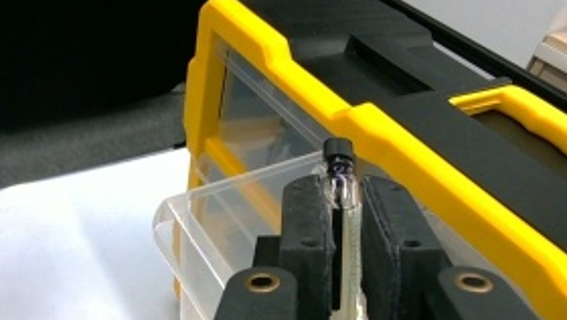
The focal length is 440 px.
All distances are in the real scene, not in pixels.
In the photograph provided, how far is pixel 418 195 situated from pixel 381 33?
0.487ft

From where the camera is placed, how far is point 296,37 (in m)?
0.25

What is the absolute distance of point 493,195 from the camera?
17.0cm

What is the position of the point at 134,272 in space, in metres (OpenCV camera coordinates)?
(-0.160, 0.121, 0.475)

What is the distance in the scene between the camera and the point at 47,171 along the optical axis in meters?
1.40

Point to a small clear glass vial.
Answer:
[343, 237]

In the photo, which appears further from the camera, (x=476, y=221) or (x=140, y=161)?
(x=140, y=161)

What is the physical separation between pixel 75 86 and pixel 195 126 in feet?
4.33

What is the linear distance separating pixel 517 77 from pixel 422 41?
793 millimetres

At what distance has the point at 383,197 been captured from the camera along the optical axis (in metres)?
0.09

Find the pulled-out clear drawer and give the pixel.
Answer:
(211,217)

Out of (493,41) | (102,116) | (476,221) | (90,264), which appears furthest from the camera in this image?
(102,116)

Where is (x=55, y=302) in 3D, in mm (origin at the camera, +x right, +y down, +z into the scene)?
(-221, 140, 431)

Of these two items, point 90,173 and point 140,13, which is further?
point 140,13

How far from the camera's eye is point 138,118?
1702 millimetres

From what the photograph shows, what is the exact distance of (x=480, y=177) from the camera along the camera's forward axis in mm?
179

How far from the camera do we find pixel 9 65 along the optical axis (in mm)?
1315

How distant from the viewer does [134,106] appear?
1.75 m

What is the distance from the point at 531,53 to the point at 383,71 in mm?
1138
